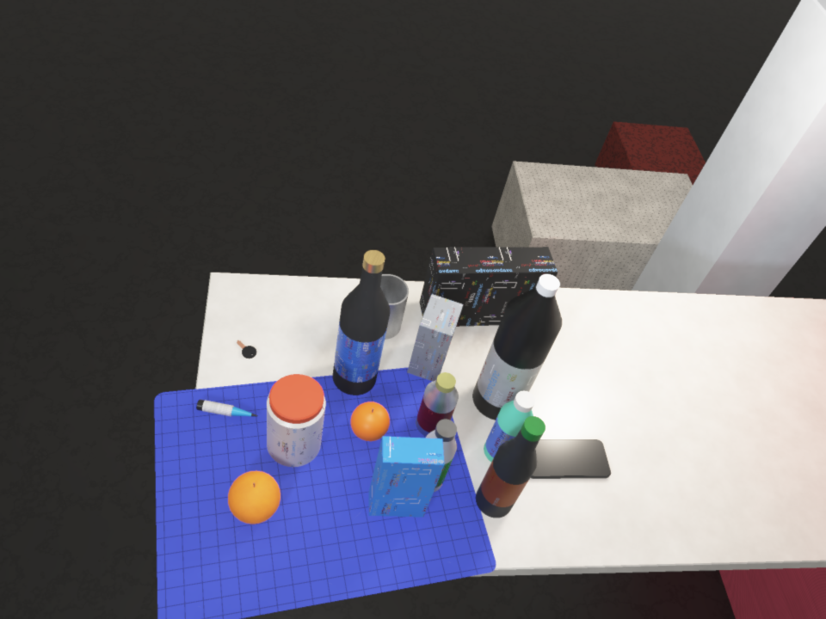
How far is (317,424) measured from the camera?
106.6 centimetres

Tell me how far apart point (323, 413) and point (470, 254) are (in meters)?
0.406

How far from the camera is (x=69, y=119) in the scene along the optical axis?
276.6 centimetres

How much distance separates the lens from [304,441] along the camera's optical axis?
1080 mm

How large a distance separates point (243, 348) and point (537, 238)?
49.65 inches

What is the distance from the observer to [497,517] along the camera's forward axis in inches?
44.75

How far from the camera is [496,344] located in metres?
1.144

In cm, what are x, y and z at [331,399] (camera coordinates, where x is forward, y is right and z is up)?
(123.0, -13.7, -15.1)

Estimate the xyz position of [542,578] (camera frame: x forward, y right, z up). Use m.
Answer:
(1.914, 0.339, -0.703)

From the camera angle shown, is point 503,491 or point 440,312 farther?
point 440,312

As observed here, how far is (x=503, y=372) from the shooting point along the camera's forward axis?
1.157m

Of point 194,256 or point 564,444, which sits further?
point 194,256

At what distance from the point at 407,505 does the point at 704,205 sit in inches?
50.18

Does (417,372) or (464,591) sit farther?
(464,591)

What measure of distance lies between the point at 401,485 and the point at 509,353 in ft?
0.852

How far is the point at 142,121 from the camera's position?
282.2cm

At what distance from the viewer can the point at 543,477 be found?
1.192 meters
